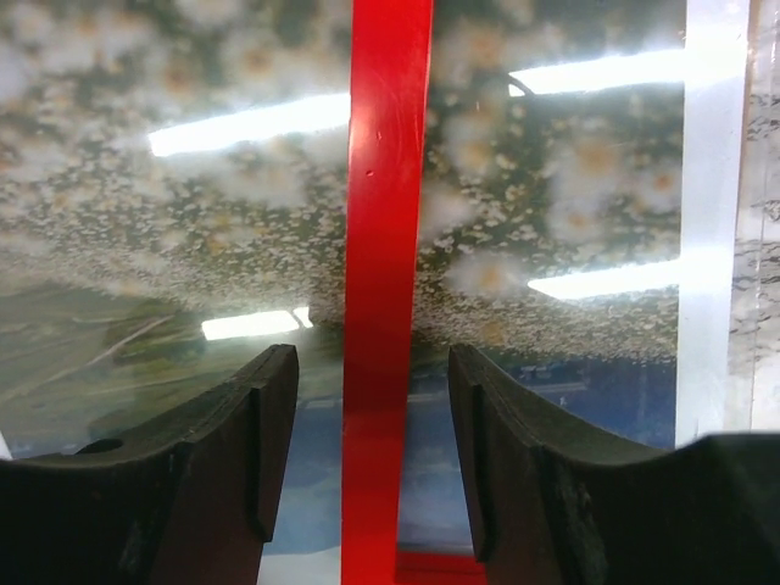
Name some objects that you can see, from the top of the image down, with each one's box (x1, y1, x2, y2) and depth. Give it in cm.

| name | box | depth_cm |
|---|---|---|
| red plastic strip | [341, 0, 433, 585] | 12.7 |
| white plastic strip | [675, 0, 750, 445] | 13.5 |

